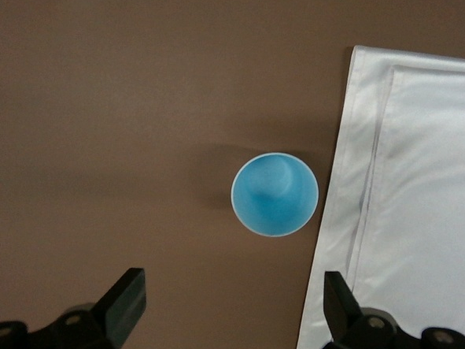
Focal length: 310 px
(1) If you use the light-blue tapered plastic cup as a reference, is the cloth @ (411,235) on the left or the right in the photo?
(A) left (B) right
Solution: B
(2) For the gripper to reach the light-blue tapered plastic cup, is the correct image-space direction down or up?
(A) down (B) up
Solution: B
